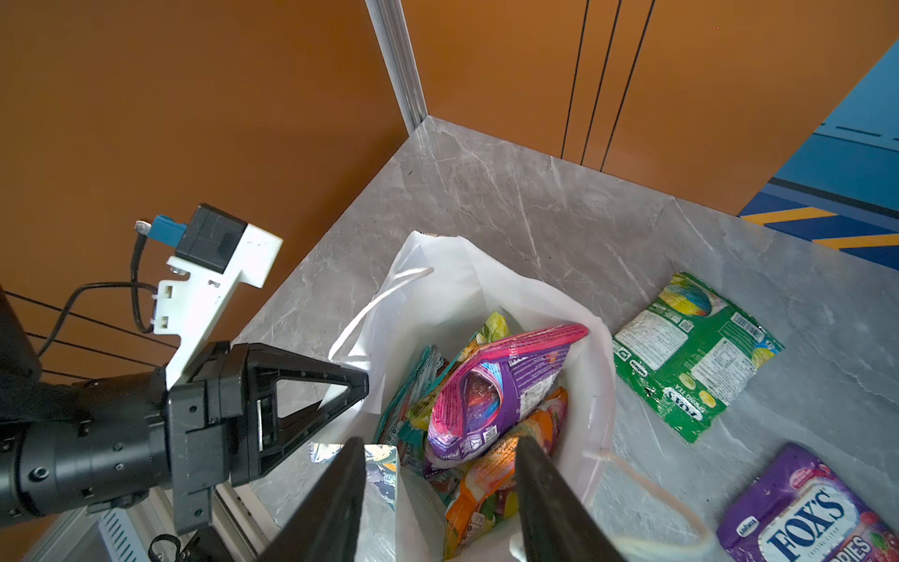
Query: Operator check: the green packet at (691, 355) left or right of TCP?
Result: right
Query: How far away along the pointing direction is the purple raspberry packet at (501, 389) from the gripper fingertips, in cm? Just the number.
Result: 10.6
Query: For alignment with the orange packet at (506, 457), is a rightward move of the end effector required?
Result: yes
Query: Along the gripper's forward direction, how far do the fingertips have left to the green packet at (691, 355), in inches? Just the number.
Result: 9.1
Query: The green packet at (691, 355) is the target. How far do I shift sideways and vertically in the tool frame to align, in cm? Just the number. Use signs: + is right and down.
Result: 30.6, 16.5
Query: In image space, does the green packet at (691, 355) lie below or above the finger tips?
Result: above
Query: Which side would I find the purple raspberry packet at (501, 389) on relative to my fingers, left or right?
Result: right
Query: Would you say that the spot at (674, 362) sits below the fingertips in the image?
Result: no
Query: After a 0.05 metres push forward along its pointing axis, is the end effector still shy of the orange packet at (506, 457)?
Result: yes
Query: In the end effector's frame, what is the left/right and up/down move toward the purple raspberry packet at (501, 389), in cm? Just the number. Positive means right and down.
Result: 4.8, 8.5
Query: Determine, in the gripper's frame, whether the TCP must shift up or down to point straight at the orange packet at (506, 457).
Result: down
